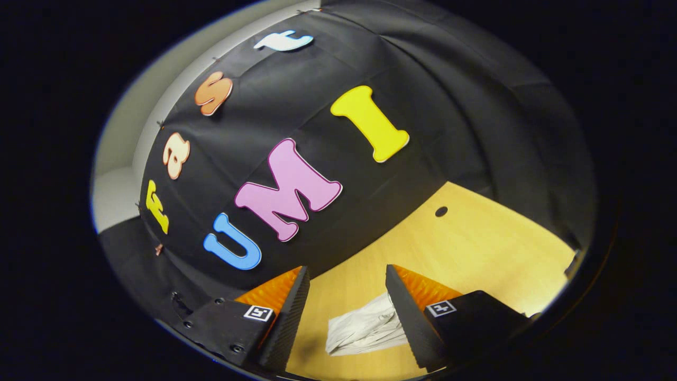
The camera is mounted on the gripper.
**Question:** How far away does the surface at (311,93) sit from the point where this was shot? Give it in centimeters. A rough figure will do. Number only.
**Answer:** 54

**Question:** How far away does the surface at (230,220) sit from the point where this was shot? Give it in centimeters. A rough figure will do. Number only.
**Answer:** 66

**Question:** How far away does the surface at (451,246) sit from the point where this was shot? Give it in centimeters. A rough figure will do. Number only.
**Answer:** 43

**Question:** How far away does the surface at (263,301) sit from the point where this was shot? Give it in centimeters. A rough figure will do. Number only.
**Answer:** 8

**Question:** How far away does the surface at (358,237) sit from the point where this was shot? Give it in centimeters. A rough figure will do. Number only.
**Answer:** 77

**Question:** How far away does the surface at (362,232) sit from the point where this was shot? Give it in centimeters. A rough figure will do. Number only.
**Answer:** 76

